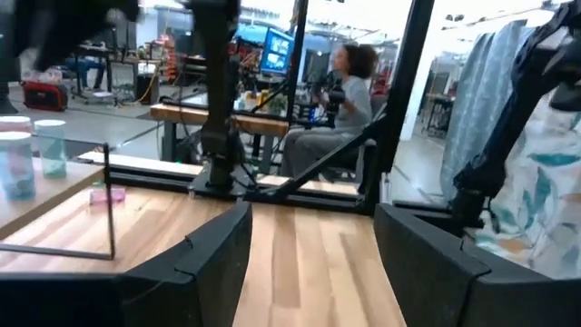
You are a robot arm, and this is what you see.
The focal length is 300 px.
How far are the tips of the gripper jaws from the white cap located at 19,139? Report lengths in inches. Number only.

12.4

